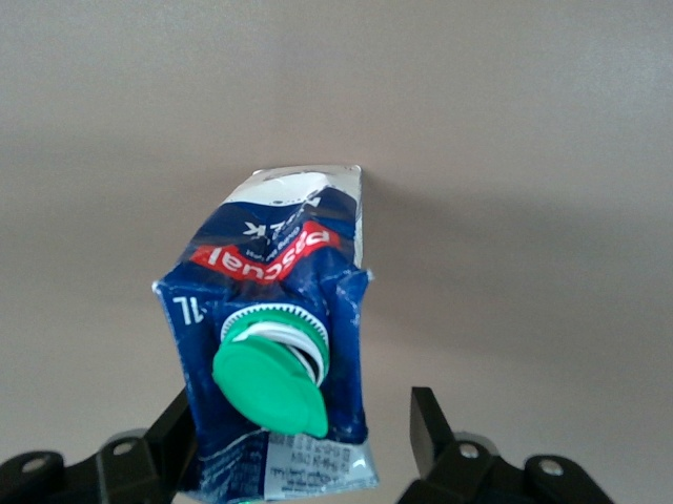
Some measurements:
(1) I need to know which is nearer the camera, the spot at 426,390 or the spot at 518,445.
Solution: The spot at 426,390
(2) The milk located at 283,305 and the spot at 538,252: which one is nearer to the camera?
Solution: The milk located at 283,305
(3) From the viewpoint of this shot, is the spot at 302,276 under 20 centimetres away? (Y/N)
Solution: Y
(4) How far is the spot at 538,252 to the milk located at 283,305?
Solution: 25.1 centimetres
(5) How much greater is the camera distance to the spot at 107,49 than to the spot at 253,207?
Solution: 8.9 centimetres
